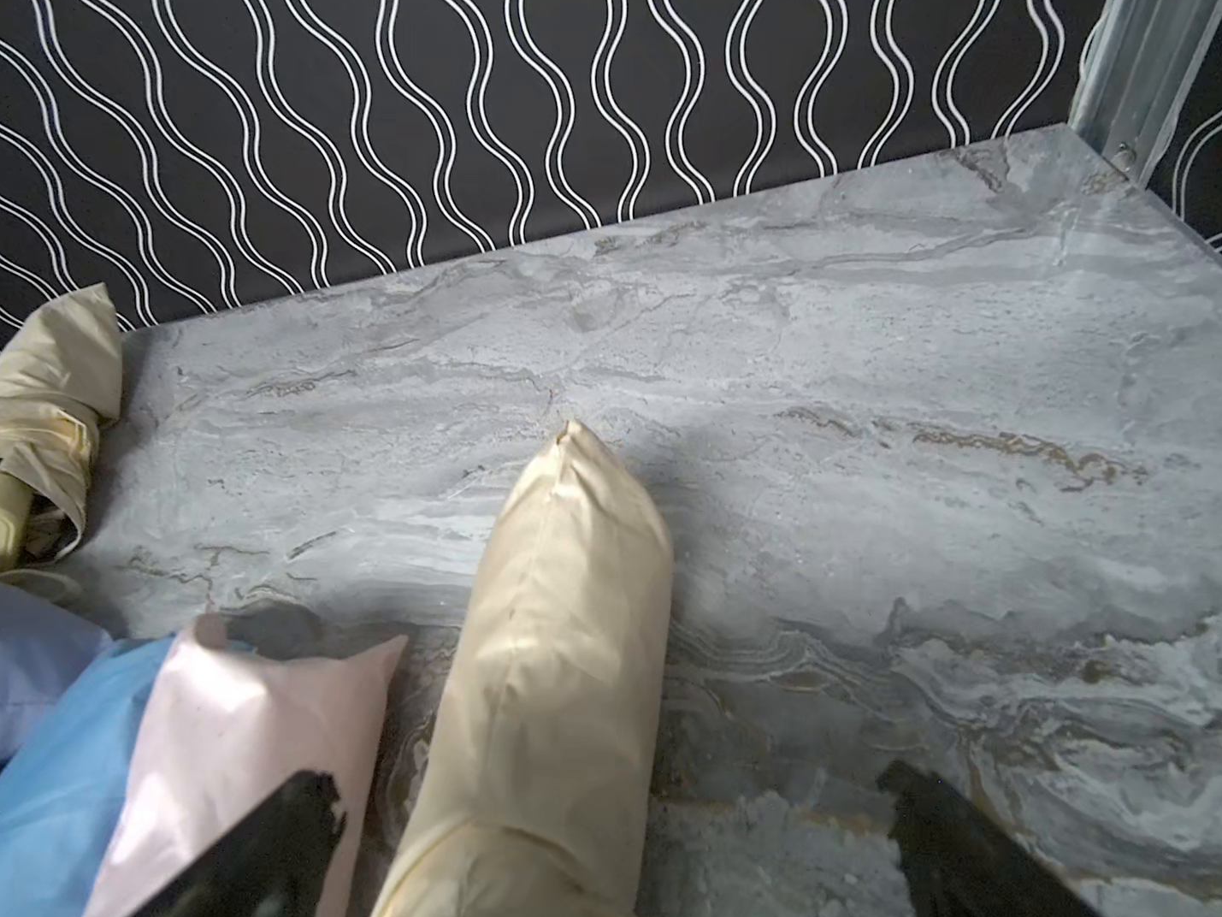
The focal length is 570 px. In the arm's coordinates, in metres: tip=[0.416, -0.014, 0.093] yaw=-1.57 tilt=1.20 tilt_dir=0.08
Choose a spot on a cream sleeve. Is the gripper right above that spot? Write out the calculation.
Cream sleeve: at (566, 614)
Where the gripper would land: (681, 894)
Offset right in the picture ≈ -0.020 m
Offset up in the picture ≈ 0.050 m
Picture right, in the arm's axes = (cos(yaw), sin(yaw)) = (cos(-1.57), sin(-1.57)) = (0.001, -1.000)
Picture up, in the arm's axes = (-sin(yaw), cos(yaw)) = (1.000, 0.001)
Move = offset right * picture right + offset up * picture up = -0.020 * (0.001, -1.000) + 0.050 * (1.000, 0.001) = (0.050, 0.020) m
New position = tip + move = (0.416, -0.014) + (0.050, 0.020) = (0.466, 0.006) m
Distance to move = sqrt(0.050^2 + 0.020^2) = 0.054 m
Lined up (within 0.02 m)? 0.054 >= 0.02, so no
